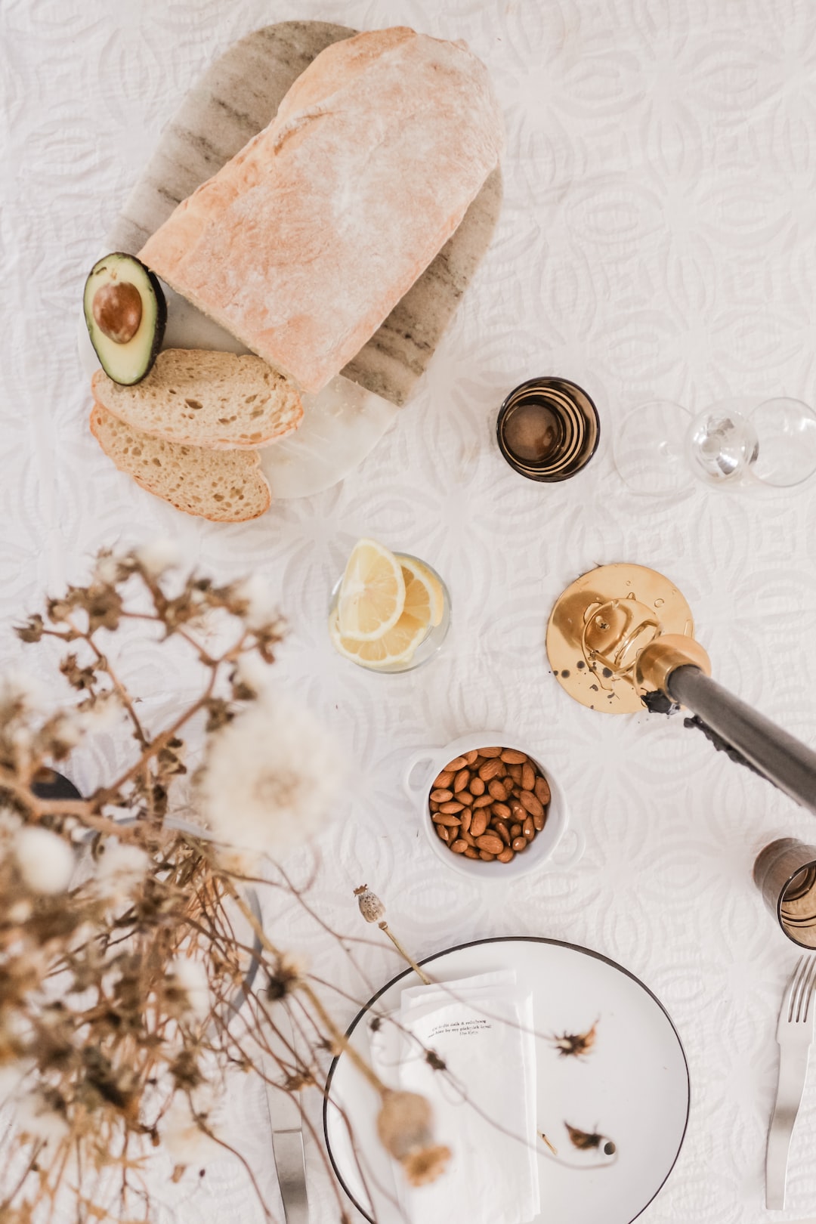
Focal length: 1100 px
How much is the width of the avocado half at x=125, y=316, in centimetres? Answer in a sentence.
To fit around the avocado half at x=125, y=316, the fingers should spread 5.6 cm.
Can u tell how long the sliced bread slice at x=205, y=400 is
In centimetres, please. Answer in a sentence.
The longest side of the sliced bread slice at x=205, y=400 is approximately 14.6 cm.
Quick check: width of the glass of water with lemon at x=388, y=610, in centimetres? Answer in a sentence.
To grasp the glass of water with lemon at x=388, y=610, the gripper must open about 8.5 cm.
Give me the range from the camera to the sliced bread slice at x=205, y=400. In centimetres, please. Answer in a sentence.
The z-distance from the camera to the sliced bread slice at x=205, y=400 is 76.8 cm.
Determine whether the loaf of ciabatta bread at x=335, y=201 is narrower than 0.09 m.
No.
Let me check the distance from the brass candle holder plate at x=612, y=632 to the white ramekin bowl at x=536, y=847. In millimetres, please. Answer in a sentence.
The real-world distance between the brass candle holder plate at x=612, y=632 and the white ramekin bowl at x=536, y=847 is approximately 167 mm.
